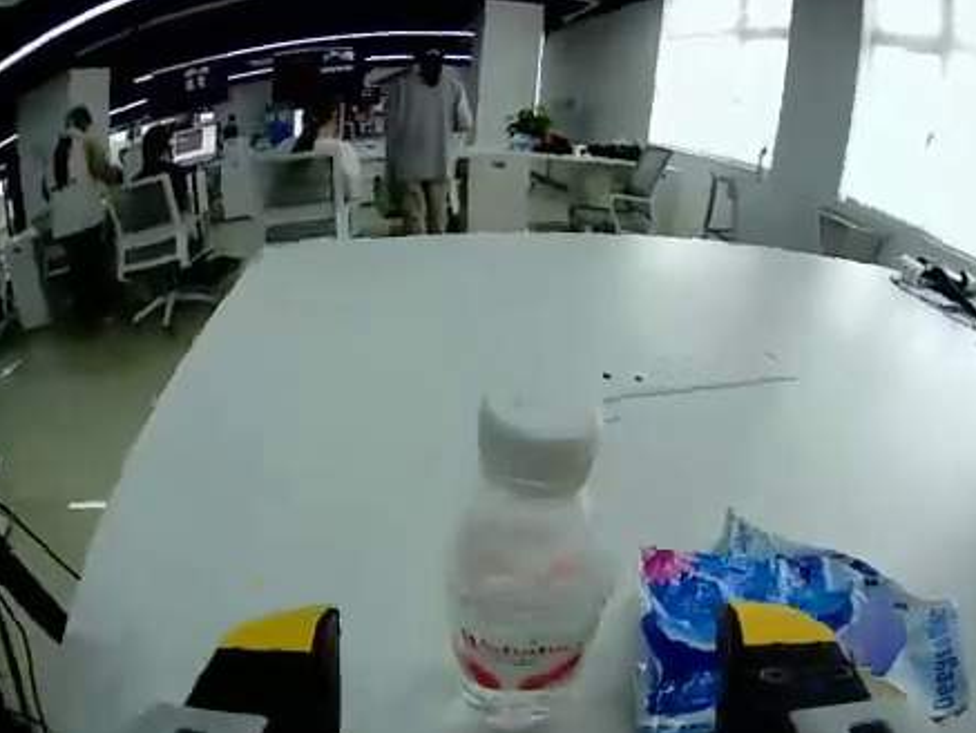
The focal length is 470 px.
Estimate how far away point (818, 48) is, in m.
1.976
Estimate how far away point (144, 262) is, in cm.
182.8
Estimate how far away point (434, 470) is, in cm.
34.8
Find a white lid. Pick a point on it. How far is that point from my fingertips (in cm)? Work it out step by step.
Where the fingertips would meet: pixel (519, 584), depth ≈ 12.4 cm
White lid: pixel (537, 441), depth ≈ 11.1 cm
Forward = object depth - fingertip depth = 11.1 - 12.4 = -1.3 cm
Right of the fingertips ≈ 0.5 cm
Down from the fingertips ≈ -4.1 cm
Total distance = sqrt(forward^2 + right^2 + down^2) = sqrt((-1.3)^2 + 0.5^2 + (-4.1)^2) = 4.3 cm
